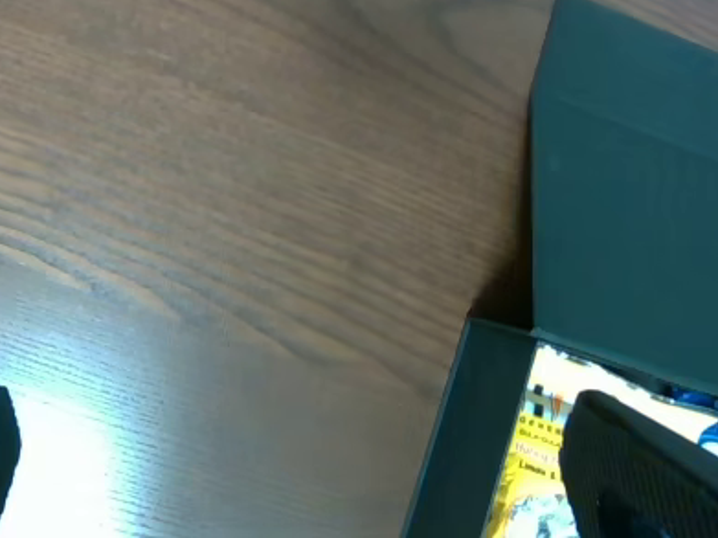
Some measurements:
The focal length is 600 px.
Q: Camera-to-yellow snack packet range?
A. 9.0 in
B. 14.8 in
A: B.
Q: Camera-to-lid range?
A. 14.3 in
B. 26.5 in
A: A.
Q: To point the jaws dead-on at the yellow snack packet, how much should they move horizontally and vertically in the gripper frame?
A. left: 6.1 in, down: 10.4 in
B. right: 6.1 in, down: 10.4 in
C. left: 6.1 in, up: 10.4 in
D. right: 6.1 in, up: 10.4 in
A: B.
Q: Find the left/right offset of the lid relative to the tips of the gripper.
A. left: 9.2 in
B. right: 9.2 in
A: B.
